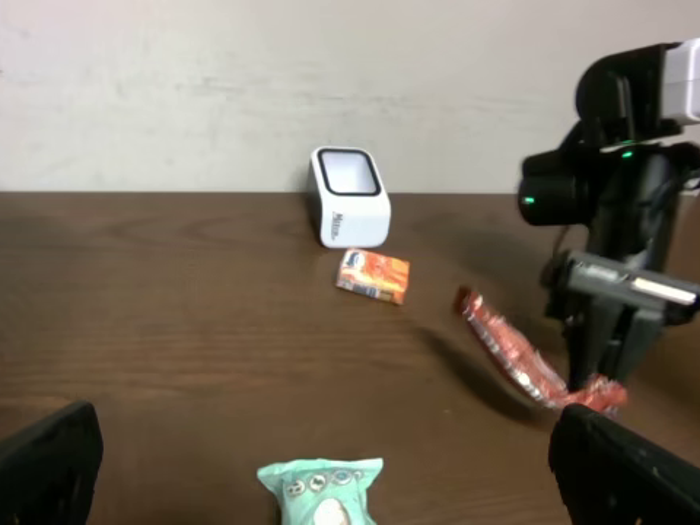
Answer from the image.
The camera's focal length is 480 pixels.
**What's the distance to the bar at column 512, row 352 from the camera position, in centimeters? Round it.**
38 centimeters.

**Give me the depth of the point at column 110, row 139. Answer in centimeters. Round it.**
57 centimeters.

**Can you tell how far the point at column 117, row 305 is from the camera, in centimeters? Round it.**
44 centimeters.

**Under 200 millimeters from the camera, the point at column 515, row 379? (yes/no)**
No.

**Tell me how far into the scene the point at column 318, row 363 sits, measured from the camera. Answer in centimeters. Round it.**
43 centimeters.

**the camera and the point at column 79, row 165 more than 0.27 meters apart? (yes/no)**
Yes.

